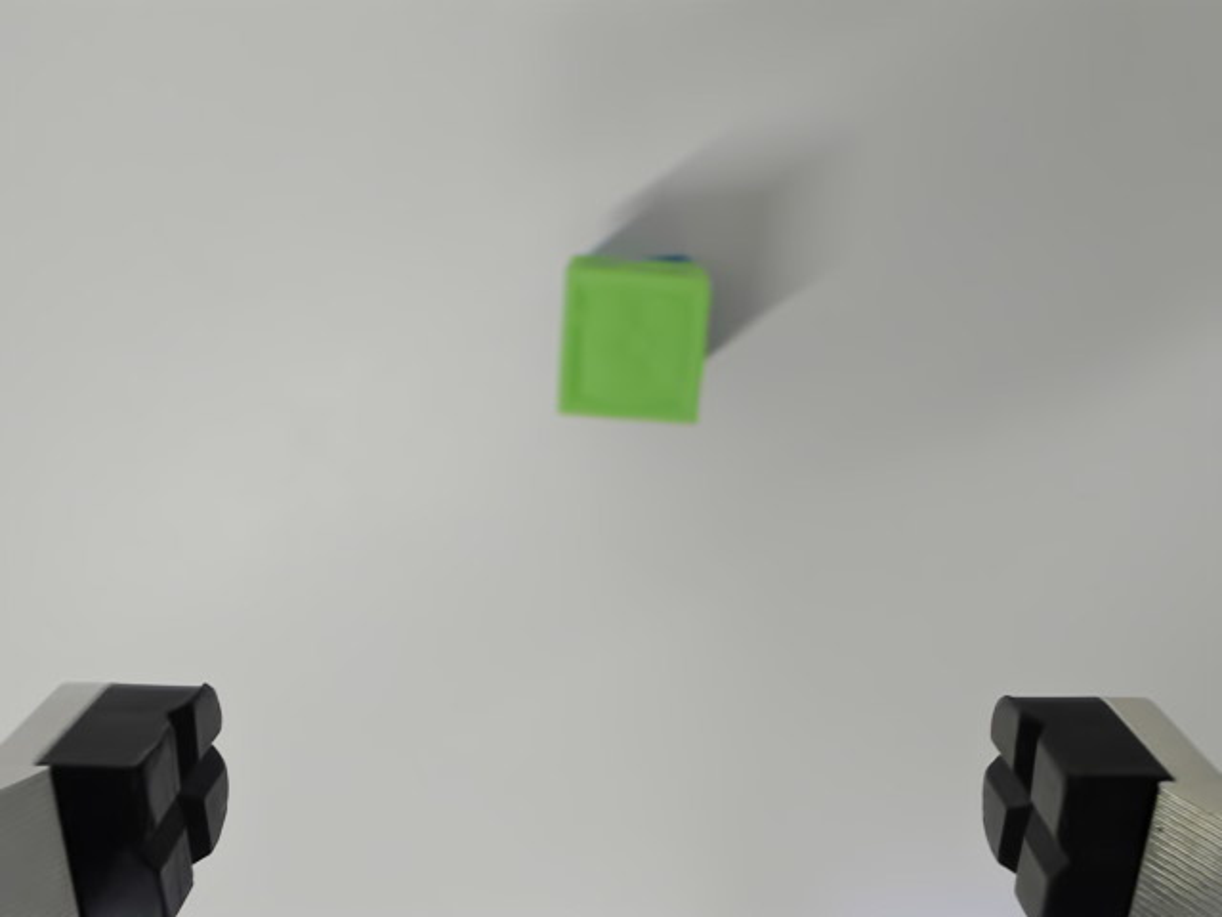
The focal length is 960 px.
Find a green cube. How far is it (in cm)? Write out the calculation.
Pixel: (634, 314)
Edges: (563, 333), (704, 343)
Size in the image = √((704 - 563)² + (343 - 333)²) = 141 px
Real size ≈ 5.3 cm
Distance = focal length × real size / size in the image = 960 × 5.3 / 141 = 36.1 cm
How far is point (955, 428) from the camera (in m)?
0.473
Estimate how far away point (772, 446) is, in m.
0.476
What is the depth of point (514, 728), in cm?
52.3
